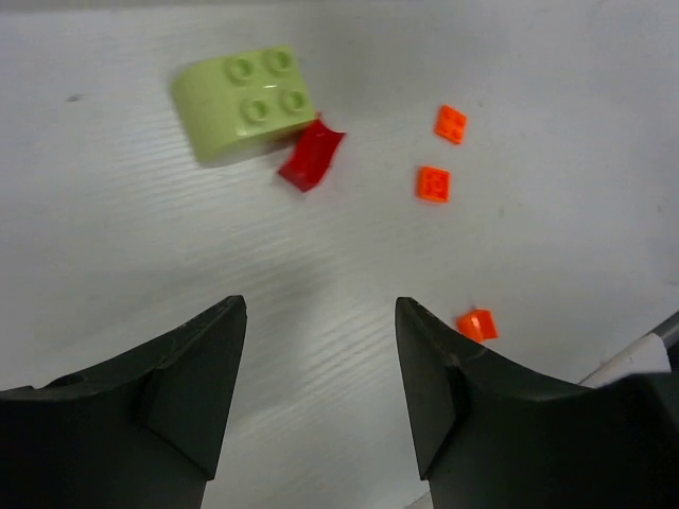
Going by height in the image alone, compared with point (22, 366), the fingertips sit higher.
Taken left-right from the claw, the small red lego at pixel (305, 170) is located 0.01 metres left.
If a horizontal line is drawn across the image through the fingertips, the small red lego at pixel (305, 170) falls above it.
